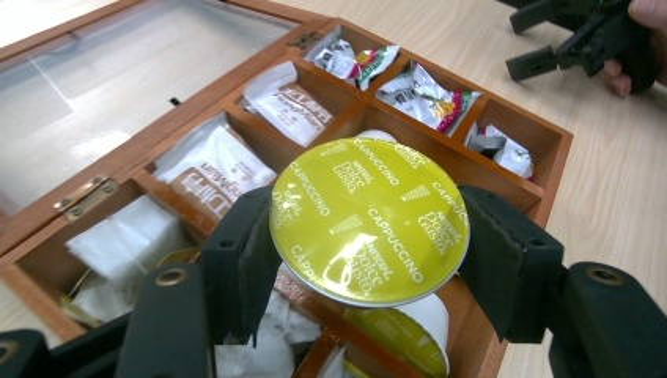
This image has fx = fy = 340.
point (534,181) or the capsule at pixel (370,219) nearer to camera
capsule at pixel (370,219)
Compute the depth of point (491,144) in camera coordinates. (in centimeters) Just the number.
21.1
Report the point-to-point distance between the sachets at pixel (283,101) and point (309,244). (in centimeters) Just the number.
15.5
